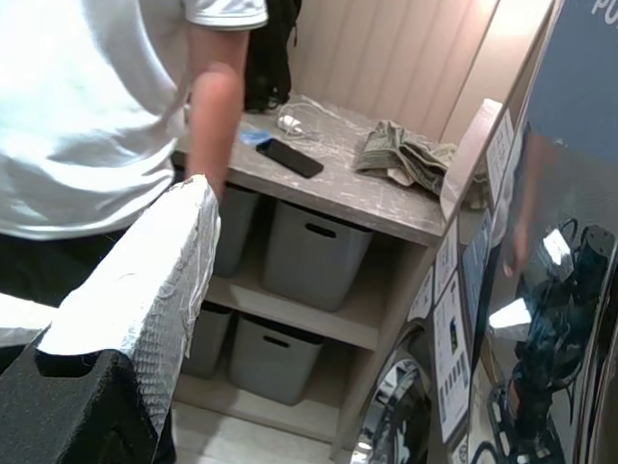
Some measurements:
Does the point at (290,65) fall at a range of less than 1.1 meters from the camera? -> No.
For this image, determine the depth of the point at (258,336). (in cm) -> 166.3 centimeters or so.
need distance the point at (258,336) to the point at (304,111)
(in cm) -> That's roughly 63.2 centimeters.
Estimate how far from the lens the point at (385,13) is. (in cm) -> It's about 150.1 centimeters away.
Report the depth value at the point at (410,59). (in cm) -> 156.1 centimeters, roughly.
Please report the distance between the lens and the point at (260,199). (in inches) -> About 58.8 inches from the camera.
